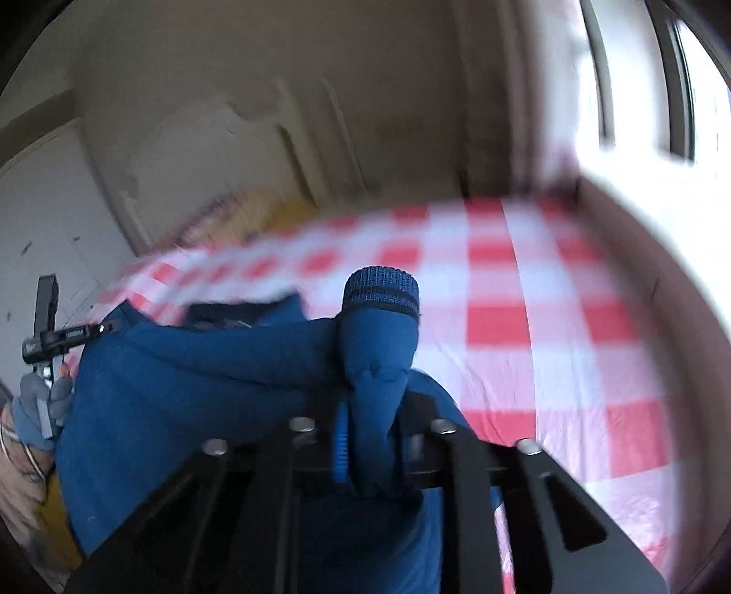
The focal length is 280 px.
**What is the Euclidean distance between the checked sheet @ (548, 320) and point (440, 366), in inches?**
I get 3.9 in.

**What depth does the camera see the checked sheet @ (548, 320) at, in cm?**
The checked sheet @ (548, 320) sits about 19.7 cm away.

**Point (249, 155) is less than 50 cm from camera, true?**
No.

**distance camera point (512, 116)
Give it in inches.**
Around 12.2 in.

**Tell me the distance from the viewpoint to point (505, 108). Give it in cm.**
51.9 cm, roughly.

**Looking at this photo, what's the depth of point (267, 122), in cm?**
It's roughly 95.1 cm from the lens.

